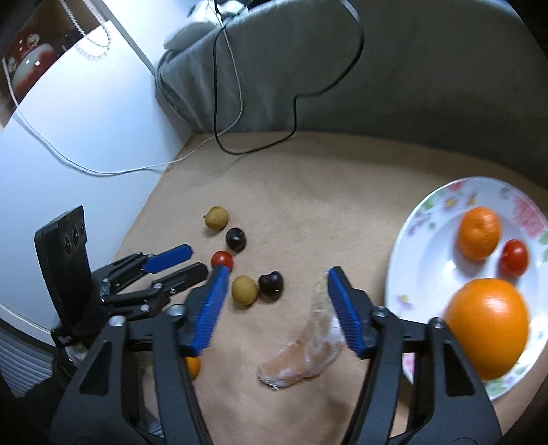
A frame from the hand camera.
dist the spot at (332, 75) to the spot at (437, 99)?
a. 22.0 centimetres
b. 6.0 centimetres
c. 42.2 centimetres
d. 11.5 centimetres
d. 11.5 centimetres
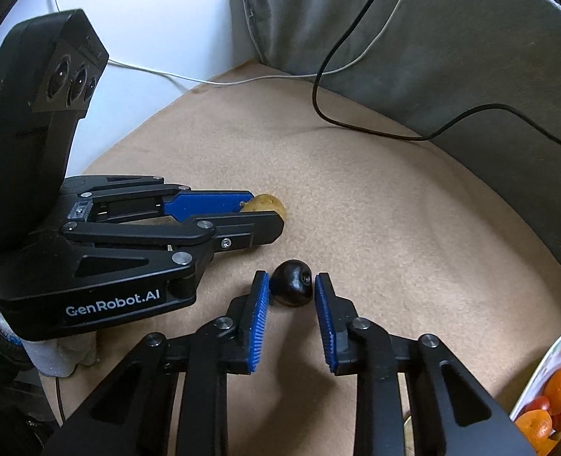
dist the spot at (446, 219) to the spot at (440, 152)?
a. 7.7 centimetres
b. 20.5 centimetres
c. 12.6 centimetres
a. 7.7 centimetres
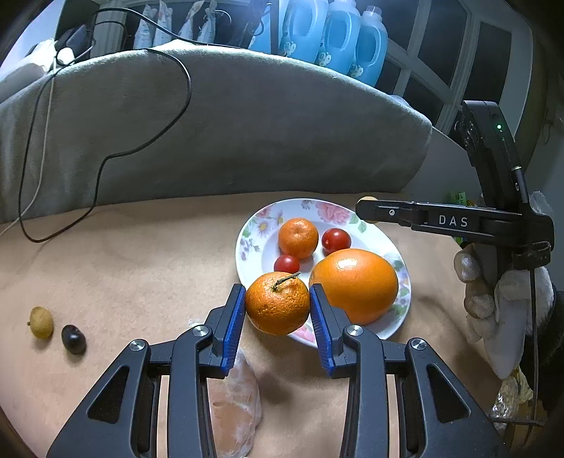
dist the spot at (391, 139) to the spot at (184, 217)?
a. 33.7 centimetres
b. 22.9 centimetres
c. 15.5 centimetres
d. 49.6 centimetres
a. 33.7 centimetres
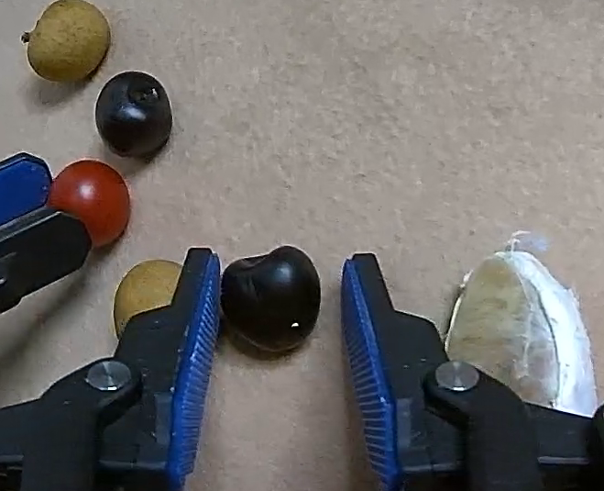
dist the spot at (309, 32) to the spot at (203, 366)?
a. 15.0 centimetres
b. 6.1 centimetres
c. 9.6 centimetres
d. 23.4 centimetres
c. 9.6 centimetres
